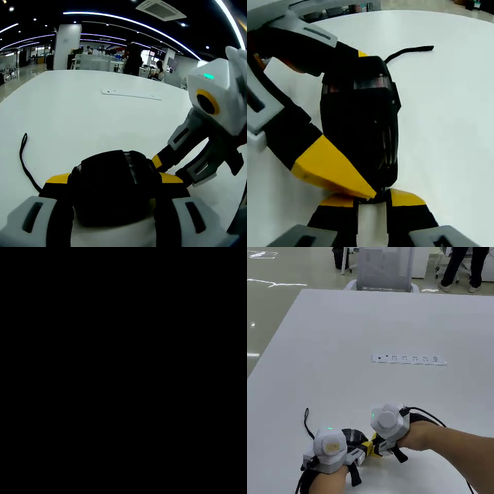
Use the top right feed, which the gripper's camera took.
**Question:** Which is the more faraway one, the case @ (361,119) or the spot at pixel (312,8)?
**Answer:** The spot at pixel (312,8)

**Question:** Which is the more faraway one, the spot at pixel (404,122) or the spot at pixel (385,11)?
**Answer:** The spot at pixel (385,11)

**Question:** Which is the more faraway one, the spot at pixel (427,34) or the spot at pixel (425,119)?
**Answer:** The spot at pixel (427,34)

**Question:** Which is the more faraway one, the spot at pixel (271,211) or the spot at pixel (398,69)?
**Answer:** The spot at pixel (398,69)

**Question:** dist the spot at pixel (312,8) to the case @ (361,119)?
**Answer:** Approximately 92.8 cm

